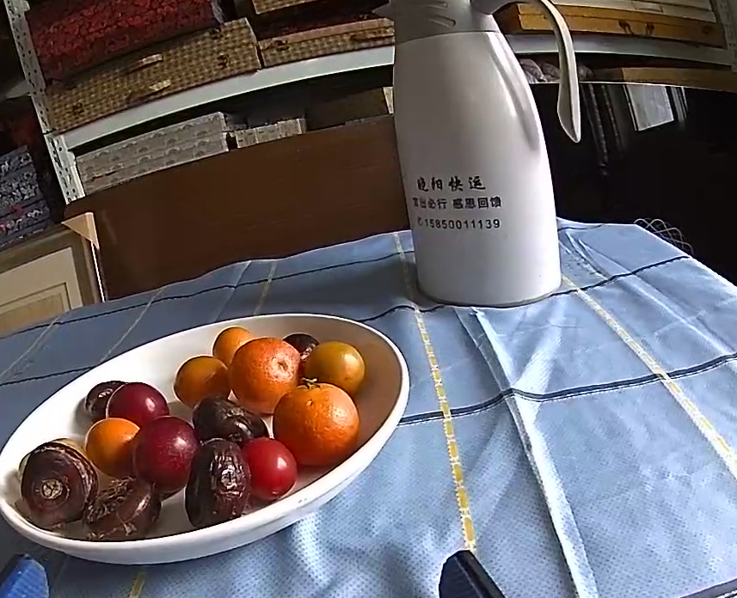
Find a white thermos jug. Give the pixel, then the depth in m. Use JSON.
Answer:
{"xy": [479, 155], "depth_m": 0.420}

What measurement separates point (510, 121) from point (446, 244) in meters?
0.122

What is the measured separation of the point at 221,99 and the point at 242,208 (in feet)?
0.923

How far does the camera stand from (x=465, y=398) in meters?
0.327

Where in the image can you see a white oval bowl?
[380,413]

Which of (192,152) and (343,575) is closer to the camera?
(343,575)

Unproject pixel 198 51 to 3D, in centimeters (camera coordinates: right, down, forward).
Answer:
(-35.8, -60.5, 111.5)

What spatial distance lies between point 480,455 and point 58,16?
4.220 feet

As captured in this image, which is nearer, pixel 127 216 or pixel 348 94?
pixel 127 216

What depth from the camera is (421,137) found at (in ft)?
1.446

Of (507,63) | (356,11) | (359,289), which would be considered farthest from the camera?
(356,11)

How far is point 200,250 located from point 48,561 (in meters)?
1.082

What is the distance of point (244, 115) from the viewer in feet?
4.249

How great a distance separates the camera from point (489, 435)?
284 millimetres

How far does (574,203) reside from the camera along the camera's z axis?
89.46 inches

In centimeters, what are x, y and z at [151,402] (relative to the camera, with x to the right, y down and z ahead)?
(-13.3, 6.2, 30.3)

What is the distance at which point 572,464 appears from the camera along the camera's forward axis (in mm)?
252

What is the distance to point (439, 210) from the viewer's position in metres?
0.449

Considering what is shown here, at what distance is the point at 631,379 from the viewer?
0.318 meters
